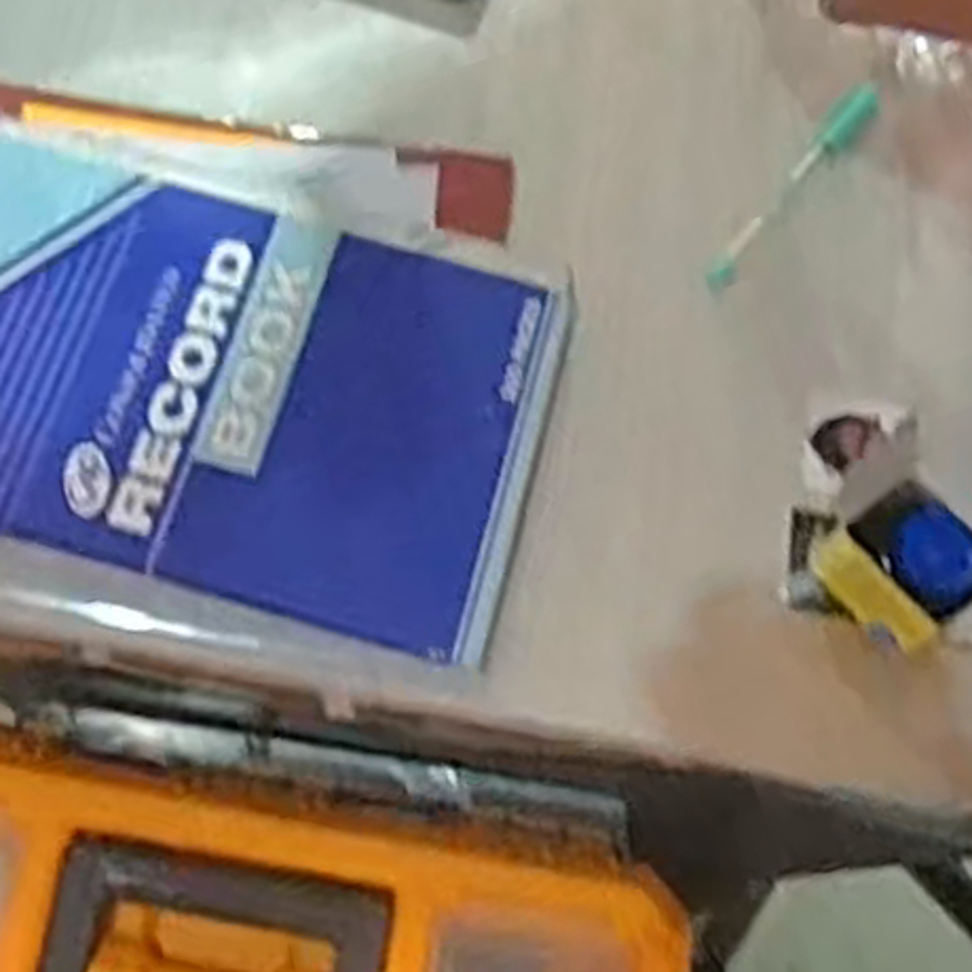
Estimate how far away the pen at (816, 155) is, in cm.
66.5
